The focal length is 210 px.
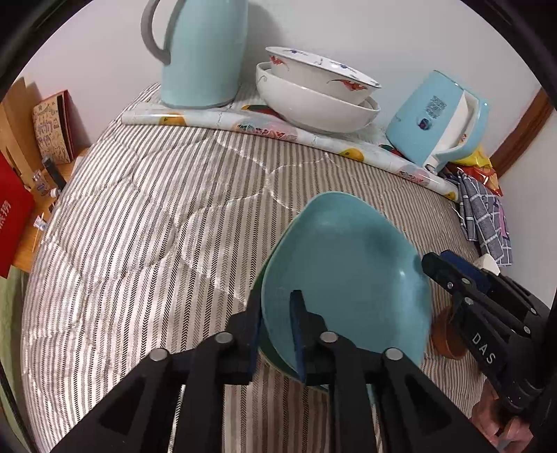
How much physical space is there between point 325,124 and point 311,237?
0.554 feet

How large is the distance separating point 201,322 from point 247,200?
0.12 meters

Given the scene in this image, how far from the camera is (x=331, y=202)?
17.2 cm

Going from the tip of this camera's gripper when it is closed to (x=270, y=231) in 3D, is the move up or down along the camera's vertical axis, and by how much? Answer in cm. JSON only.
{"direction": "up", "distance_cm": 4.5}

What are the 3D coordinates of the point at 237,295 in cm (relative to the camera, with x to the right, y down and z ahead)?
(-2.9, 4.1, 16.1)

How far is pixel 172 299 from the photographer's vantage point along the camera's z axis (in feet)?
0.48

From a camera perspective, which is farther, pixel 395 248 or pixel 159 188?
pixel 159 188

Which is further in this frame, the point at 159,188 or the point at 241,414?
the point at 159,188

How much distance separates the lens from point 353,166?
0.893 feet

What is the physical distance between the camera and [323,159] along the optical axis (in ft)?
0.86

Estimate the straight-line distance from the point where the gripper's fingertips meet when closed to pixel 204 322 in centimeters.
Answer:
5.9

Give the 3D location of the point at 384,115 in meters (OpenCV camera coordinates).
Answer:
(0.250, -0.290, 0.378)

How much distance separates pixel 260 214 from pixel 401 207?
0.20m

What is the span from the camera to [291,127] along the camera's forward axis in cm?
24.5

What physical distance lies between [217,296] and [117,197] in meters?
0.14

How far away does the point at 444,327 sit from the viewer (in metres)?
0.16

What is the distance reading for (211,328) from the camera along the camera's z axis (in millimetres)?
145

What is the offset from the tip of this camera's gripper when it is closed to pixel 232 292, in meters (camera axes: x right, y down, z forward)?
(-0.033, 0.004, 0.031)

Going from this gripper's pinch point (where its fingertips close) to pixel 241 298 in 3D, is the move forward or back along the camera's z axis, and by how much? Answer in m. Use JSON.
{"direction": "forward", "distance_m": 0.030}

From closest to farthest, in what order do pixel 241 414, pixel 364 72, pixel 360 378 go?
1. pixel 360 378
2. pixel 241 414
3. pixel 364 72

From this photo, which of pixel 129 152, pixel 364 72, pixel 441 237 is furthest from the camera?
pixel 364 72

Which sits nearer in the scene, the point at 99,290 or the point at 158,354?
the point at 158,354

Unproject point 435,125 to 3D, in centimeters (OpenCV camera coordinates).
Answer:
(27.8, -20.2, 25.1)

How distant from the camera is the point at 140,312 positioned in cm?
13.4

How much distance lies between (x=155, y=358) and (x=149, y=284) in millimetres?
101

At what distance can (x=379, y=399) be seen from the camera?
0.05 metres

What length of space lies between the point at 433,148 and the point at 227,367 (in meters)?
0.42
